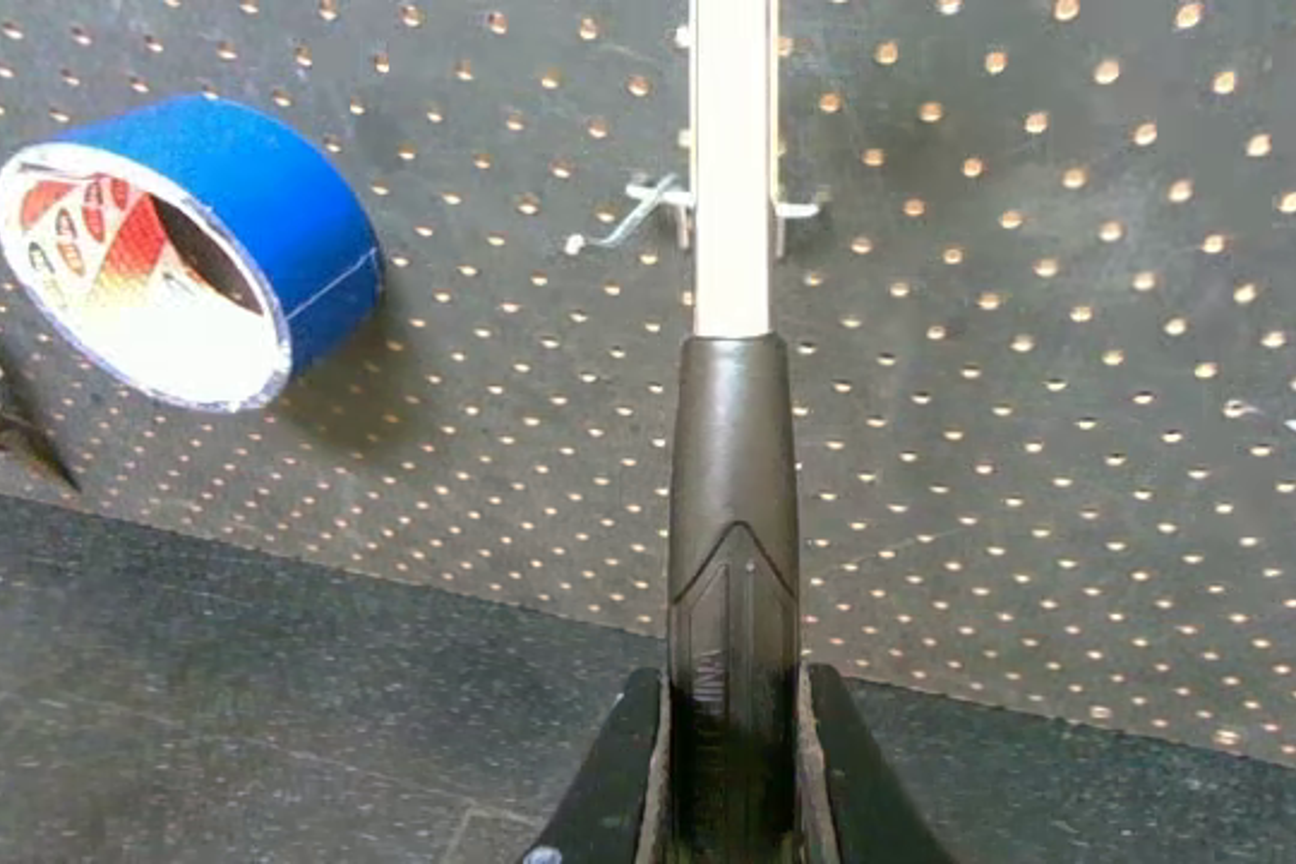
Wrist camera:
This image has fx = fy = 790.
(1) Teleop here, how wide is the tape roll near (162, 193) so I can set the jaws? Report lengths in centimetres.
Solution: about 10.1 centimetres
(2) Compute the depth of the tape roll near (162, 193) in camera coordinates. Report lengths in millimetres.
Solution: about 218 millimetres
